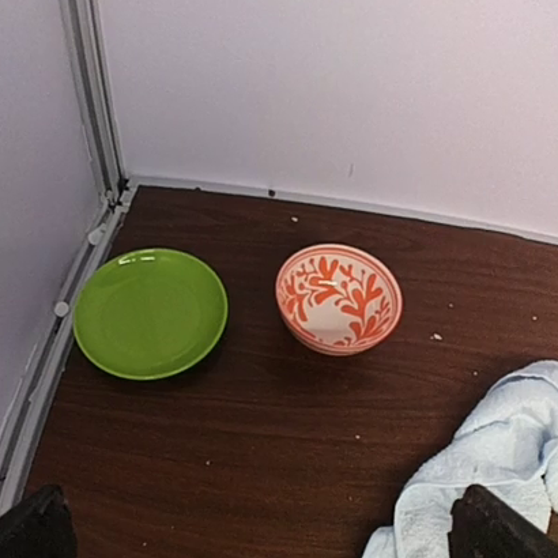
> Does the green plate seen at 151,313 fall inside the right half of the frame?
No.
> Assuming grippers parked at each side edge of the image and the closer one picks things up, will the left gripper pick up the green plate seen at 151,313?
Yes.
